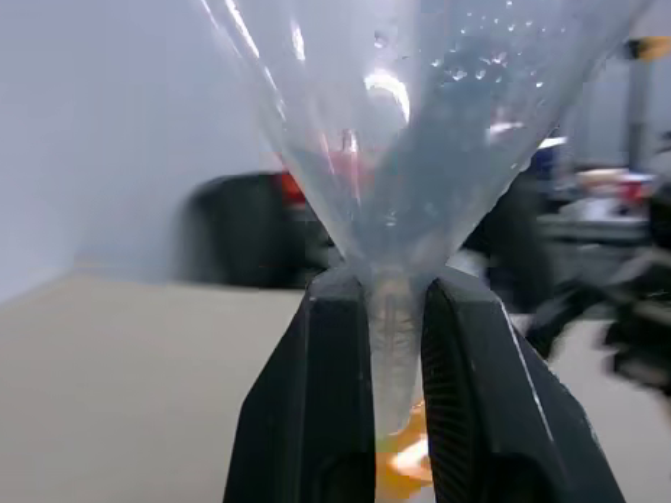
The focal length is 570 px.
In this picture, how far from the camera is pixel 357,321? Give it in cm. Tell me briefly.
Depth: 7.2 centimeters.
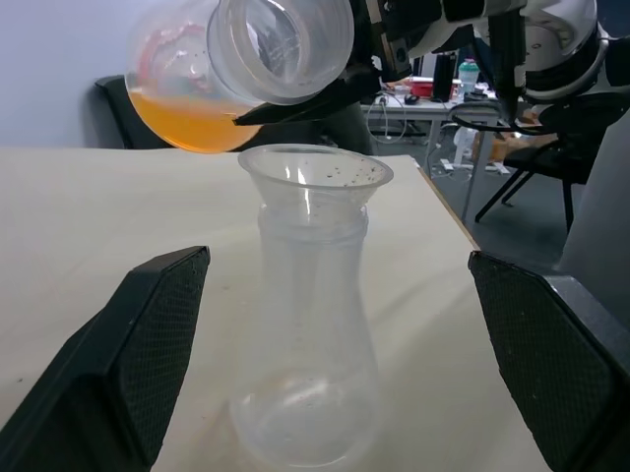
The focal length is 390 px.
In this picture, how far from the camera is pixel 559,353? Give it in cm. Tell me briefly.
Depth: 6.5 centimeters.
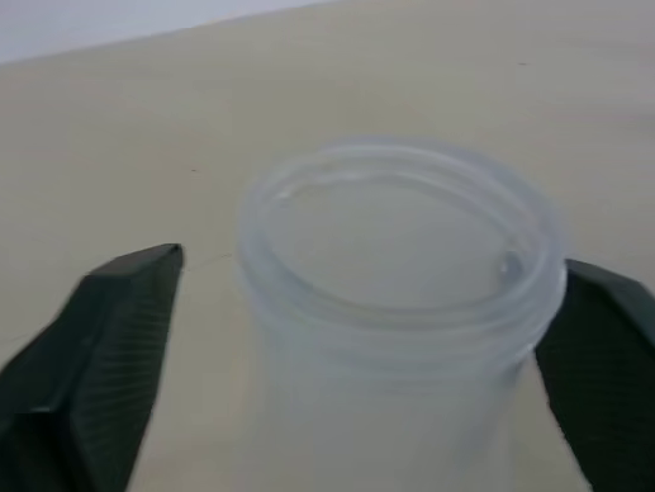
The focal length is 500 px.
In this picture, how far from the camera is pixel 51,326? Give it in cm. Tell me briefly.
Depth: 6.4 centimeters.
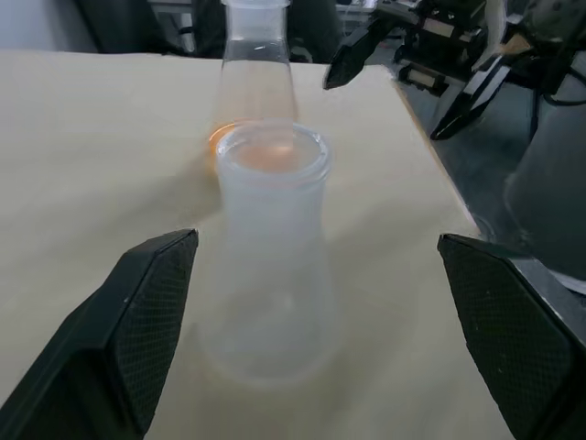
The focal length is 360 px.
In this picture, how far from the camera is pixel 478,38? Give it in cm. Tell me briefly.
Depth: 24.4 centimeters.
